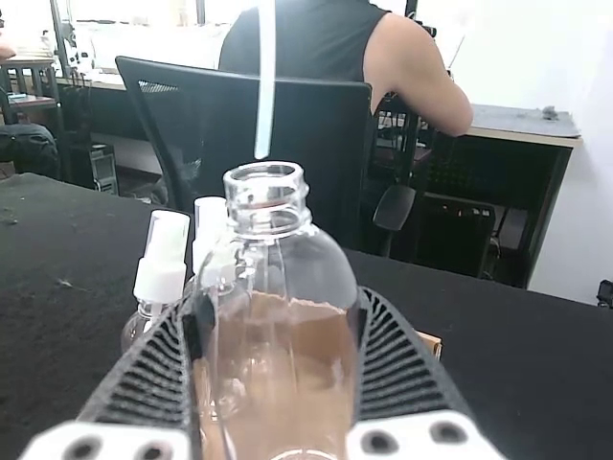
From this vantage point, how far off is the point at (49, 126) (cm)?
200.1 centimeters or so.
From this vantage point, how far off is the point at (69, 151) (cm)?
218.7 centimeters or so.
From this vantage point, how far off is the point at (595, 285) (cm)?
149.9 centimeters or so.
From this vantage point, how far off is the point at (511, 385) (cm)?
31.8 centimeters or so.
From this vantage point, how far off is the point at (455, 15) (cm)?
192.3 centimeters or so.
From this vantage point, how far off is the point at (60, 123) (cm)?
206.4 centimeters or so.
